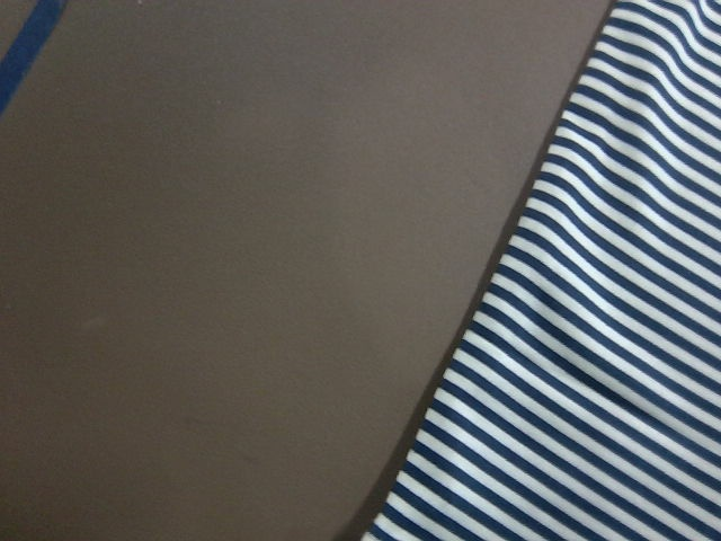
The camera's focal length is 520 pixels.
> Say the depth of pixel column 490, row 242.
16.2 cm
> Is pixel column 647, row 125 in excess of 40 cm from the lens? Yes or no?
No
> What is the depth value of pixel column 39, row 38?
17.5 cm
